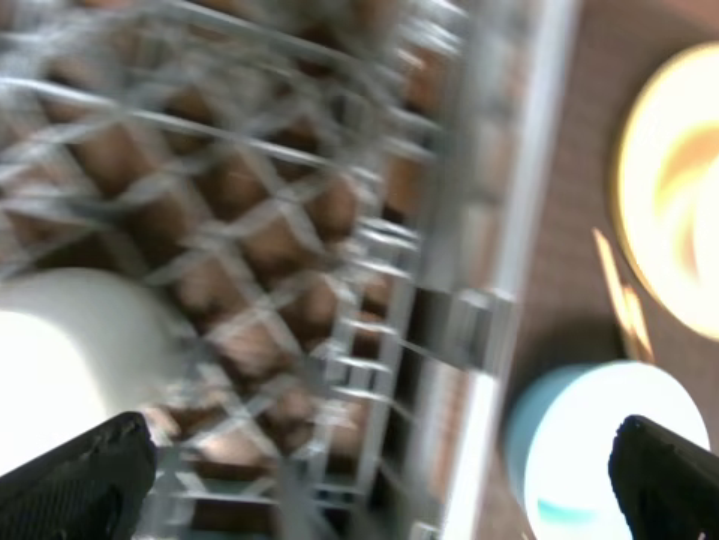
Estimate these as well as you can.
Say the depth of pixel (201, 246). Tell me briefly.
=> The scene depth at pixel (201, 246) is 24.6 centimetres.
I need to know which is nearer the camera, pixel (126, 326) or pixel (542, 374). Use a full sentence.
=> Between pixel (542, 374) and pixel (126, 326), the nearer to the camera turns out to be pixel (126, 326).
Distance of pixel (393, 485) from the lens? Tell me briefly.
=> From the lens, pixel (393, 485) is about 23.6 centimetres away.
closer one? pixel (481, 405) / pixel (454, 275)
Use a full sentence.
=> Measured from the camera, the closer of pixel (481, 405) and pixel (454, 275) is pixel (481, 405).
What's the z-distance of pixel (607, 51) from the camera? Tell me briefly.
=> The range from the camera to pixel (607, 51) is 30.6 centimetres.
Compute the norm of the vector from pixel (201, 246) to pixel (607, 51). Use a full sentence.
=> The real-world distance between pixel (201, 246) and pixel (607, 51) is approximately 27.8 centimetres.
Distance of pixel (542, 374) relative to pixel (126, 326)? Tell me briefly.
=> Pixel (126, 326) and pixel (542, 374) sit about 23.4 centimetres from each other.
